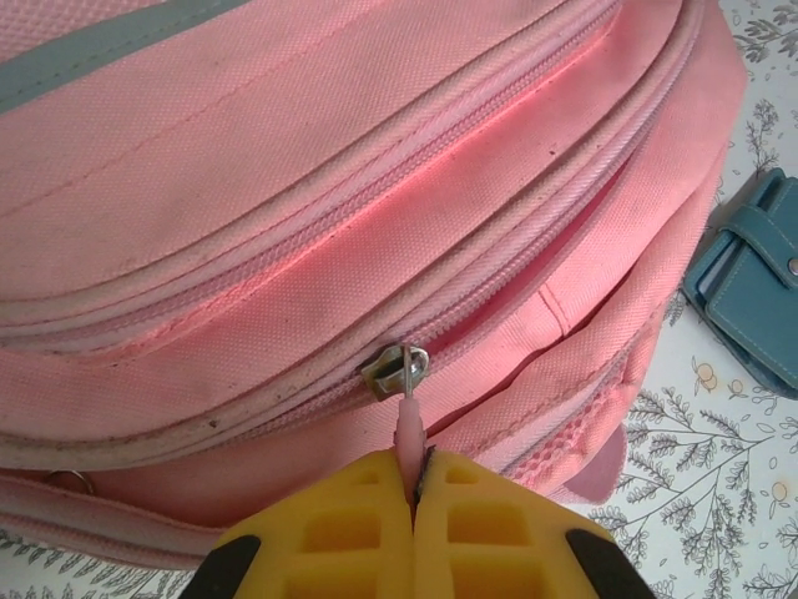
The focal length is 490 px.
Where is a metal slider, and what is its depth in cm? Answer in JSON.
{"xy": [397, 371], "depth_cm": 9.9}
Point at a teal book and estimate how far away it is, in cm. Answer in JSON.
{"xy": [754, 300], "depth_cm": 24.2}
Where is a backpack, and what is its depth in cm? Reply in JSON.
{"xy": [374, 187], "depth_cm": 10.5}
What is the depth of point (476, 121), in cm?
11.5
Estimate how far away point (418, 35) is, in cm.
11.1
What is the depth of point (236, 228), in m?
0.096
